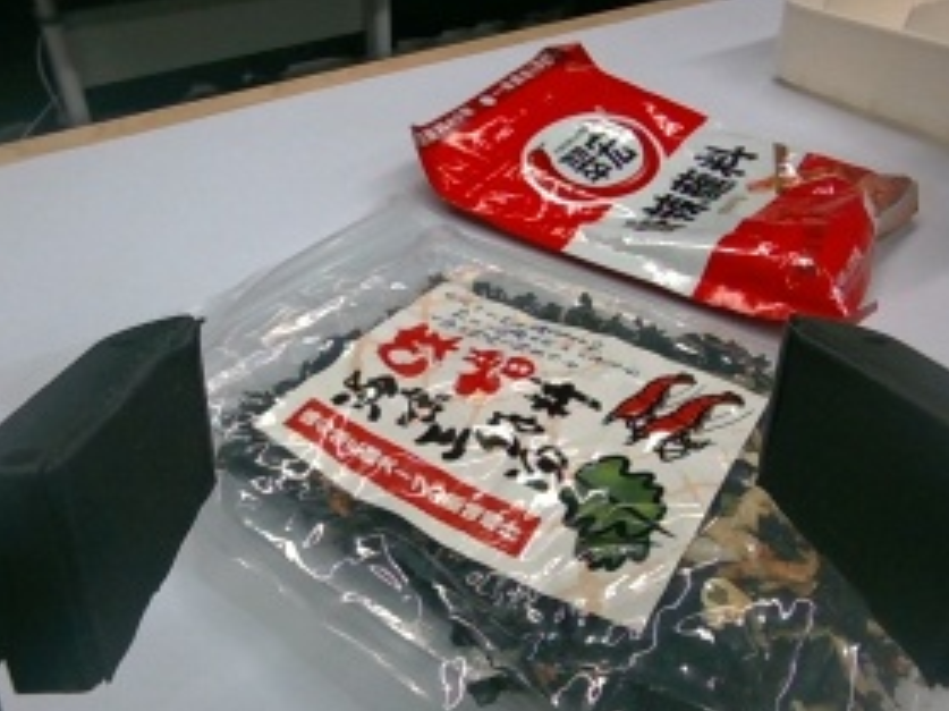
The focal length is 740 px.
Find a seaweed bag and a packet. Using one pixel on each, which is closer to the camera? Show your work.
Seaweed bag: pixel (484, 413), depth ≈ 21.6 cm
Packet: pixel (739, 219), depth ≈ 31.8 cm
Compare the depths: 21.6 < 31.8
Closer: seaweed bag
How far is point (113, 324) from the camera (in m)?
0.279
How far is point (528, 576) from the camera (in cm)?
17.6
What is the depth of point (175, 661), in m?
0.177
